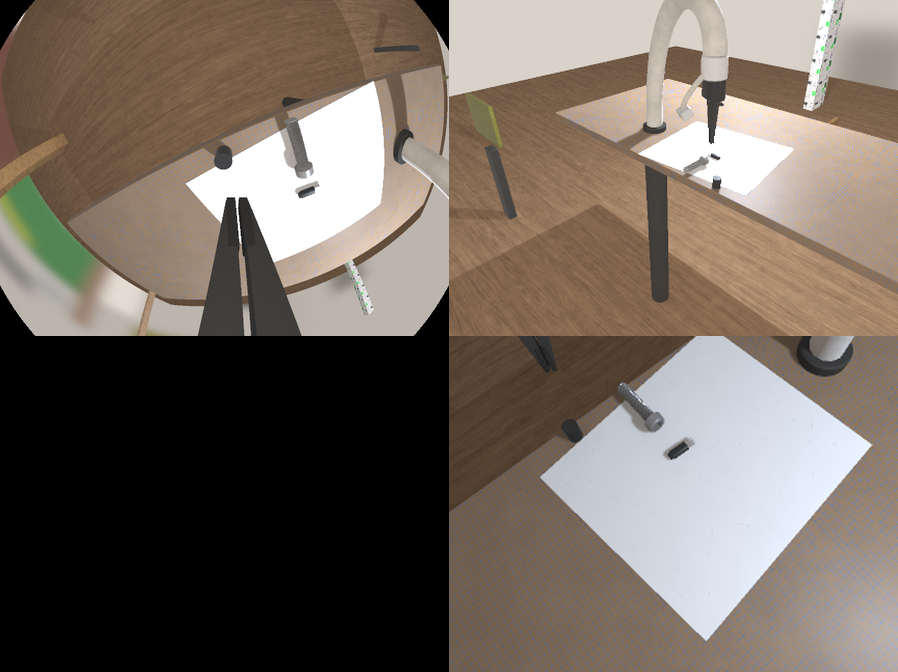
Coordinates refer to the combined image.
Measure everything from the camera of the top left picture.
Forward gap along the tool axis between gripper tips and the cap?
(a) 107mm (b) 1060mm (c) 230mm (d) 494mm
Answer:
(a) 107mm
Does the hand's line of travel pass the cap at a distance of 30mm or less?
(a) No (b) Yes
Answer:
(b) Yes
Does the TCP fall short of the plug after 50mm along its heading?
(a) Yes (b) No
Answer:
(a) Yes
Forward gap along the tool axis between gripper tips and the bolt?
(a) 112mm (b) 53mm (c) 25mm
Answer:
(a) 112mm
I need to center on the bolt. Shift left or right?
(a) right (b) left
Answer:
(a) right
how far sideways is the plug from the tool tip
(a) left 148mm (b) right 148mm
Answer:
(b) right 148mm
